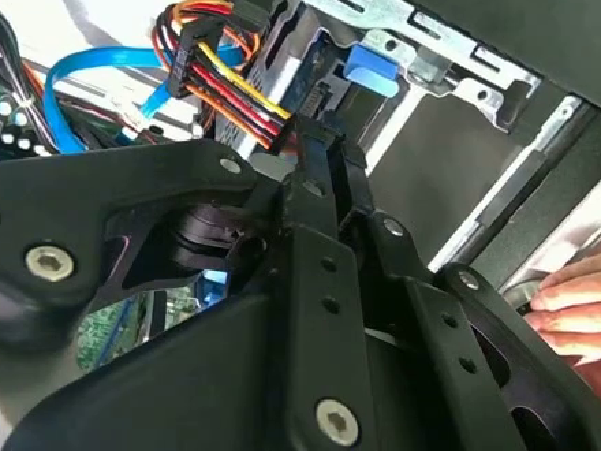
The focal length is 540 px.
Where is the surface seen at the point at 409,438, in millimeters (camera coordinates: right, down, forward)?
(15, 29, 78)

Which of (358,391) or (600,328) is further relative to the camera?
(600,328)

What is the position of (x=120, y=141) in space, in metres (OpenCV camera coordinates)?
(-0.094, -0.044, 0.278)

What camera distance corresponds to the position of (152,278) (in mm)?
108

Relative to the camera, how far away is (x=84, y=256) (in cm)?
7.3

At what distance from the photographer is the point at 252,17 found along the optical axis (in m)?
0.137

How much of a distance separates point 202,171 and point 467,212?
120mm

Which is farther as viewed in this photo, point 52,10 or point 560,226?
point 52,10

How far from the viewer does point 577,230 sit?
435 mm

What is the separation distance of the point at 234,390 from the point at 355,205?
7.0 cm

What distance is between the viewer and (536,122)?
0.547ft

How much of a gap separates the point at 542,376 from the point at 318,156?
0.227 ft

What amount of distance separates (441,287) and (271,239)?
1.56 inches

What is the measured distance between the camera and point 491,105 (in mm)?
175

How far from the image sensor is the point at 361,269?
0.120 meters

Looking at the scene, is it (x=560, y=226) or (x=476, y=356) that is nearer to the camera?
(x=476, y=356)

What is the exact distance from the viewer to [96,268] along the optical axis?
0.238 ft

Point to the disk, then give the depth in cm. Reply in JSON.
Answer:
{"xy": [373, 75], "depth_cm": 15.9}
